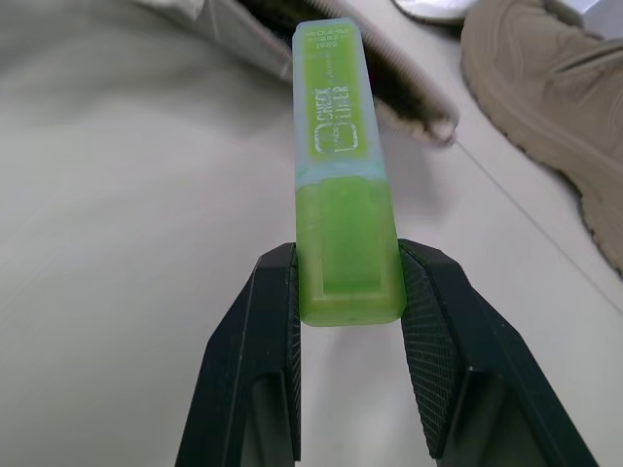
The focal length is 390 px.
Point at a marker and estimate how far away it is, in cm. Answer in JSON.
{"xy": [351, 284], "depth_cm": 8.2}
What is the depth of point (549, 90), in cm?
26.6
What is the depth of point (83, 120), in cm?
18.0
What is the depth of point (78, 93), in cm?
18.7
